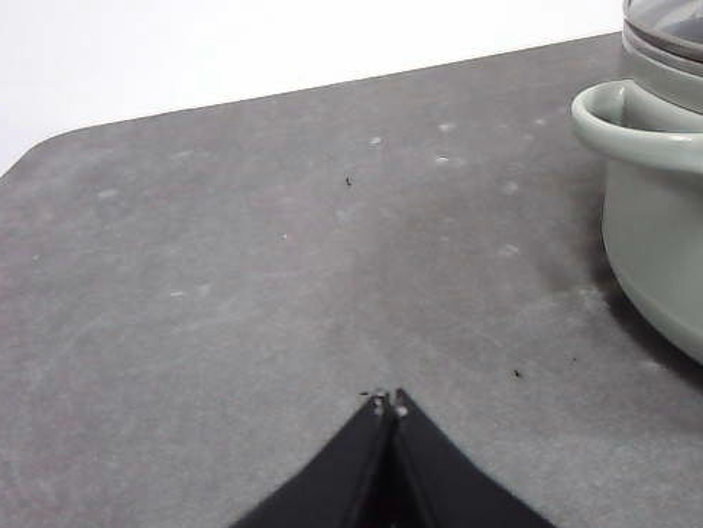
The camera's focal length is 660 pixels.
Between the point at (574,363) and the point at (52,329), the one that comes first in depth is the point at (574,363).
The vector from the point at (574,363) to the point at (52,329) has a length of 30.6 cm.
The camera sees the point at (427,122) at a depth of 60.1 cm.
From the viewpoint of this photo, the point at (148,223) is 51.9 cm away.
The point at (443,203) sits 46.0 cm from the camera.
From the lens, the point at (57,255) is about 49.9 cm away.
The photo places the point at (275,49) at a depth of 74.2 cm.
